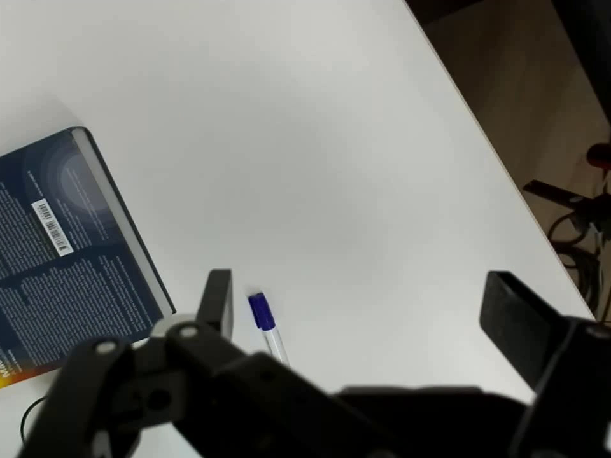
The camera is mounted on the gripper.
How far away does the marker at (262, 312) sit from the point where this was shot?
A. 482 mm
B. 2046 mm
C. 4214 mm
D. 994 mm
A
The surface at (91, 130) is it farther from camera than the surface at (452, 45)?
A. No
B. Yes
A
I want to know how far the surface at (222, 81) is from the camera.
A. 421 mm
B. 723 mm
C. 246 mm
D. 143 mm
A
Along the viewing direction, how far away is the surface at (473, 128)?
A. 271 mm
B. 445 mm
B
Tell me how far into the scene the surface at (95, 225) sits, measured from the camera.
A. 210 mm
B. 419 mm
B
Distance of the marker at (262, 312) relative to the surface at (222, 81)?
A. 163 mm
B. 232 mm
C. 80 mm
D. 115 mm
B
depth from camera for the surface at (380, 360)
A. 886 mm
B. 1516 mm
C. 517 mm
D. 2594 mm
C
